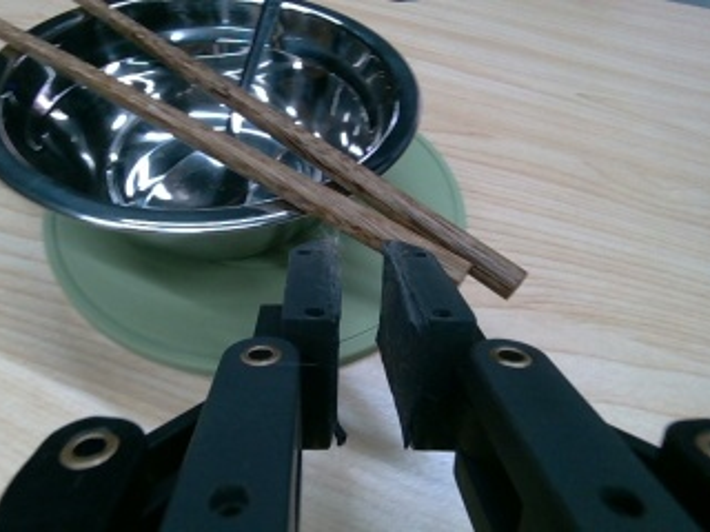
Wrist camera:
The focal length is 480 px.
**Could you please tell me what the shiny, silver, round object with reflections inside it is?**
It is a metal bowl.

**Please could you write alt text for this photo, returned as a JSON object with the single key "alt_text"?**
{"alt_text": "A black gripper in front of two brown wooden sticks resting across a shiny metal bowl, on a round green plate or mat on a light wood-grain table."}

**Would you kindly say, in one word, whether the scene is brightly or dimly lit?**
Brightly

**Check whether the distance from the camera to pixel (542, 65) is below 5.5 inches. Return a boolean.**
False

